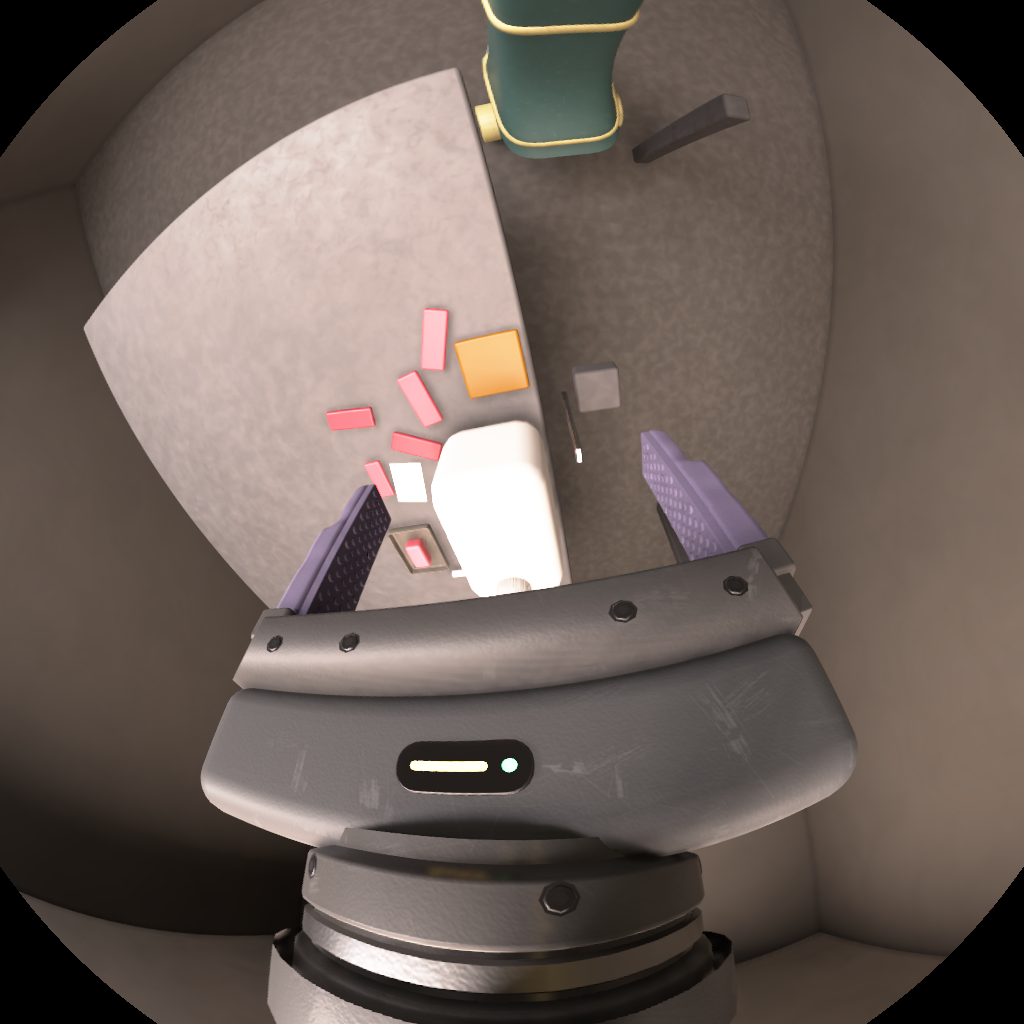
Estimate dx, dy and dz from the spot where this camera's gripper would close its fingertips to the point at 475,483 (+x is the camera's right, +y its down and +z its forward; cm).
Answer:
(-6.1, -3.5, 49.5)

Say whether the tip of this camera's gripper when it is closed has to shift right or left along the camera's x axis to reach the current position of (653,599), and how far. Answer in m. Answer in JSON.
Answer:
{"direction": "right", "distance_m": 0.025}

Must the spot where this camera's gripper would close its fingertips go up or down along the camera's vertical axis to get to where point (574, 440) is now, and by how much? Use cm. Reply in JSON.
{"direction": "up", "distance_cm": 9.5}

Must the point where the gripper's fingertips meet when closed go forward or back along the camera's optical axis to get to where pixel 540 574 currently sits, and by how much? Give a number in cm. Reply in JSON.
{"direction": "forward", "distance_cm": 62.7}

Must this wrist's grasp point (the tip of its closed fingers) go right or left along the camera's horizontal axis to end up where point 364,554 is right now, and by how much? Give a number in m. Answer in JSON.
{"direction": "left", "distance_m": 0.054}

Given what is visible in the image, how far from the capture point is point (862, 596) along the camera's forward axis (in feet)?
3.962

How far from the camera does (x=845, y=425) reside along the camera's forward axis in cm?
123.2

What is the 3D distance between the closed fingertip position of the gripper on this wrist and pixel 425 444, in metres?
0.724

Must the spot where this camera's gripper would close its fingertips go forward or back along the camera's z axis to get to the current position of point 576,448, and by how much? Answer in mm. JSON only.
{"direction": "forward", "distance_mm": 391}

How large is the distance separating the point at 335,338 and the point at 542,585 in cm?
69.5

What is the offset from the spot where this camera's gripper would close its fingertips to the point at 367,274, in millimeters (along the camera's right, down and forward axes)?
(-277, -444, 435)

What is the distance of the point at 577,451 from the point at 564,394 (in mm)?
202

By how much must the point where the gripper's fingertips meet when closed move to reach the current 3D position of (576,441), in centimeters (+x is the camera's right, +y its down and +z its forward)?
(10.0, -9.3, 40.5)

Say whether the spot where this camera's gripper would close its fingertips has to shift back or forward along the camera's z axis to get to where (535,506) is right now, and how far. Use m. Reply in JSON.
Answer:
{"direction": "forward", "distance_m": 0.511}

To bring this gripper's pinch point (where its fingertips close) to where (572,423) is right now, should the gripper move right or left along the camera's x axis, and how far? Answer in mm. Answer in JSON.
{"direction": "right", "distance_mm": 101}

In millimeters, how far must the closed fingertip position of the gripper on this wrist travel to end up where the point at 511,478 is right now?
487

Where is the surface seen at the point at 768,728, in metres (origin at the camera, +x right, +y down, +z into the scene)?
(0.033, 0.028, 0.035)

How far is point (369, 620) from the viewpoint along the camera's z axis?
0.224 ft

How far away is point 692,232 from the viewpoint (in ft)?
3.322
